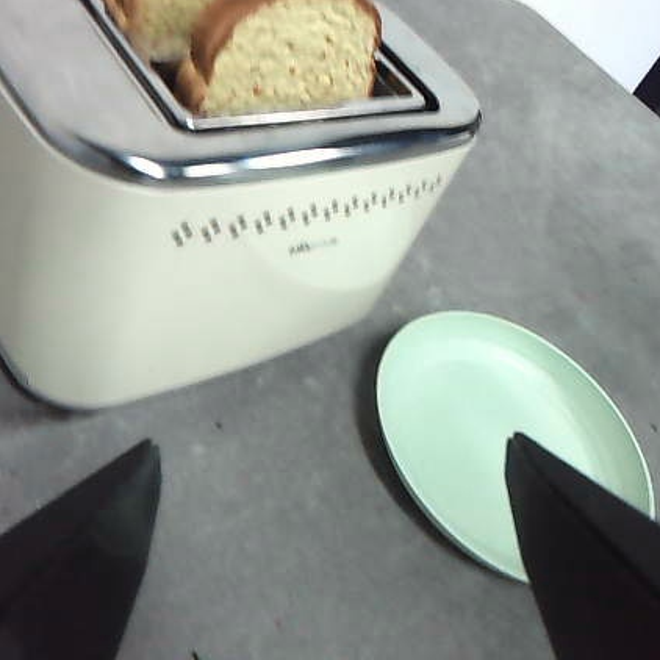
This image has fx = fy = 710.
**Question:** Is the fingertip distance to the bread at column 288, row 50 shorter than 10 centimetres? Write 1 for yes and 0 for no.
**Answer:** 0

**Question:** Identify whether the toaster at column 185, row 238 is left or right of the gripper in the image.
**Answer:** left

**Question:** How far ahead of the fingertips, in the direction they point, is the toaster at column 185, row 238 in centimetres?
**Answer:** about 18.2 centimetres

